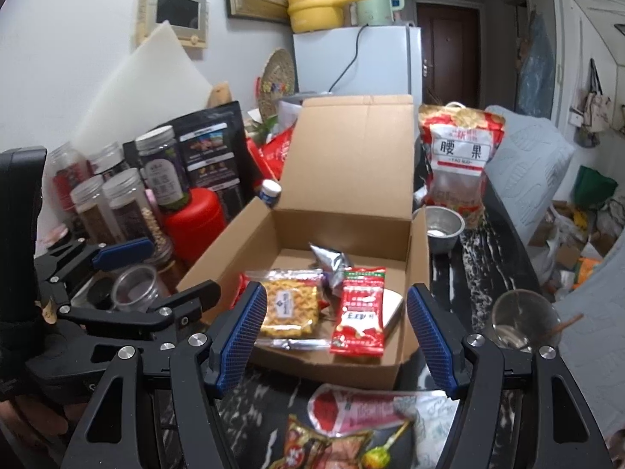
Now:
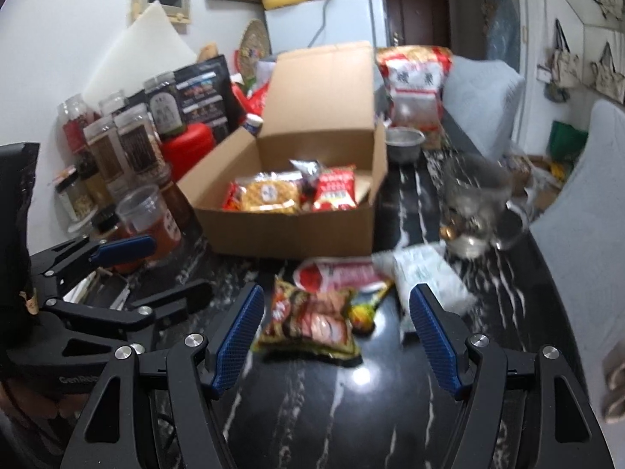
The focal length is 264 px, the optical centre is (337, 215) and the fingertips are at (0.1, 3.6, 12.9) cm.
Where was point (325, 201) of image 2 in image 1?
[348, 324]
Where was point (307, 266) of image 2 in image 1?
[323, 393]
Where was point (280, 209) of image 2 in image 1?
[296, 332]
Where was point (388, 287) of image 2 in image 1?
[405, 426]
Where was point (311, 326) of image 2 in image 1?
out of view
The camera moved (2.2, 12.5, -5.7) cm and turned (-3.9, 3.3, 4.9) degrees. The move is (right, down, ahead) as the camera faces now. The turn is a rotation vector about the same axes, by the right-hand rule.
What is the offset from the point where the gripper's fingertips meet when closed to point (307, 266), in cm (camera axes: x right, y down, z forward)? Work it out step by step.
Match in image 1: (323, 393)
Lens distortion: too large to triangulate
Depth ≈ 32.4 cm
Right of the camera = (x − centre x) × depth / focal length = (307 − 337) × 32.4 / 264 = -3.7 cm
Down from the camera = (y − centre y) × depth / focal length = (266 − 215) × 32.4 / 264 = 6.3 cm
Offset = (right, down, depth) − fingertips = (-3.7, 6.3, 32.4) − (0.1, 3.6, 12.9) = (-3.8, 2.7, 19.5) cm
Between the fingers? no
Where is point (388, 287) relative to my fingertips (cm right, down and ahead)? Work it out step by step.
Match in image 1: (405, 426)
Lens distortion: too large to triangulate
Depth ≈ 28.4 cm
Right of the camera ≈ 5.7 cm
Down from the camera ≈ 8.0 cm
Offset = (right, down, depth) − fingertips = (5.7, 8.0, 28.4) − (0.1, 3.6, 12.9) = (5.6, 4.4, 15.5) cm
Between the fingers? no
